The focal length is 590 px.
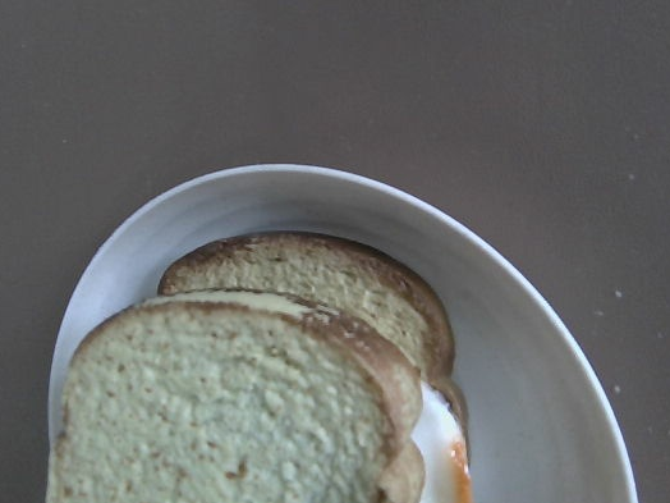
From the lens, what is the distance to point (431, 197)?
186 mm

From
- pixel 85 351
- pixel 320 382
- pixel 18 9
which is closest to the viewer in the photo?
pixel 320 382

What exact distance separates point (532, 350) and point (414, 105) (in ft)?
0.27

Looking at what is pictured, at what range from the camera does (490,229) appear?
18.0 cm

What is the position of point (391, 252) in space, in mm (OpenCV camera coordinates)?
(18, 0, 184)

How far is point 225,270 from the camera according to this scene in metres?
0.20

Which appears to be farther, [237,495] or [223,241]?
[223,241]

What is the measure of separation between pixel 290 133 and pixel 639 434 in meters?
0.14

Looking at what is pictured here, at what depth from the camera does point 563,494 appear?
0.17 meters

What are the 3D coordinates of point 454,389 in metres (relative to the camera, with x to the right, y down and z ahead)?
(0.036, 0.041, 0.180)

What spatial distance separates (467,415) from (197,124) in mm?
138

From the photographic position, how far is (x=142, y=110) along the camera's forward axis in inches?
8.90

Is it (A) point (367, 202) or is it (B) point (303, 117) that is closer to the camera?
(A) point (367, 202)

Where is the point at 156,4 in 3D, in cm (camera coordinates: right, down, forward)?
(-6.7, -9.3, 21.8)

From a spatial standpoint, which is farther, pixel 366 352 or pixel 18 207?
pixel 18 207

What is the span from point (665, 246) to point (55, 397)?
216 millimetres

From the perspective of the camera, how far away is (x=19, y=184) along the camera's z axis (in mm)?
257

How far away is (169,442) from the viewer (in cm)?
14.0

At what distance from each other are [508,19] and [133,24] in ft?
0.46

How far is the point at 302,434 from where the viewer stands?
0.13 meters

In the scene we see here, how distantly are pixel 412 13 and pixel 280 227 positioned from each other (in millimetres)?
79

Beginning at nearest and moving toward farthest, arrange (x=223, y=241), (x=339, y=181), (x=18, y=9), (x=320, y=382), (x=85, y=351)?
(x=320, y=382), (x=85, y=351), (x=339, y=181), (x=223, y=241), (x=18, y=9)

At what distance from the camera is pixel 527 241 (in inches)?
6.97
